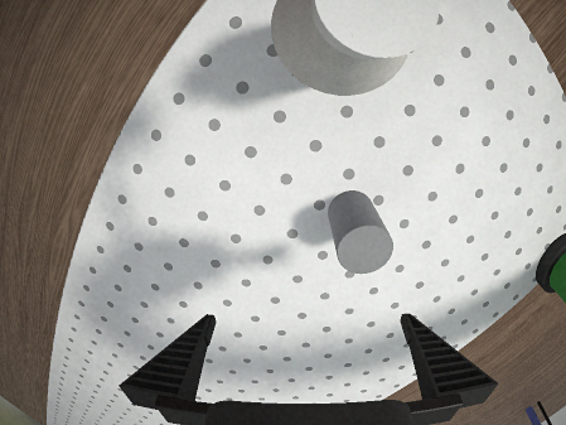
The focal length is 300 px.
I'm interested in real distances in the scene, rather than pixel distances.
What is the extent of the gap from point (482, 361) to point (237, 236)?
1.806m

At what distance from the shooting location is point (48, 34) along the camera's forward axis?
69.3 centimetres

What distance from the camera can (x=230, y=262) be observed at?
29.7 centimetres

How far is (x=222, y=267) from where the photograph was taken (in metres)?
0.300

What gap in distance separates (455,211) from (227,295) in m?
0.252

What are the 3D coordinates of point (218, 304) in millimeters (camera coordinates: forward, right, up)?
(323, -73, -101)

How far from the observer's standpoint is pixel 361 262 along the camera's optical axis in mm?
215

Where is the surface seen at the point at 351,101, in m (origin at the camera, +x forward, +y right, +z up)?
(0.226, 0.053, 0.089)

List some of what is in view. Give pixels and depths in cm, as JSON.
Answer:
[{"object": "bottle", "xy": [357, 14], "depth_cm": 5.7}, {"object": "cylinder", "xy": [358, 233], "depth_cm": 20.5}]

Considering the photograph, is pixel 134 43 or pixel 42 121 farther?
pixel 42 121

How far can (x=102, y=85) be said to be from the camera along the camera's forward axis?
78.5 centimetres

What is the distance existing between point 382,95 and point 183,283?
0.877ft

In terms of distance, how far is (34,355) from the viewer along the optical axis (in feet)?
4.871

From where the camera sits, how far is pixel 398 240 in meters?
0.281

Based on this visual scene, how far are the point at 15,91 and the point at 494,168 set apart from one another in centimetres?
138.6

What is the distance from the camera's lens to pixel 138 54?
0.750 metres

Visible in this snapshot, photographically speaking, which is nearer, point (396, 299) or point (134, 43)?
point (396, 299)

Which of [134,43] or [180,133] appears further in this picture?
[134,43]
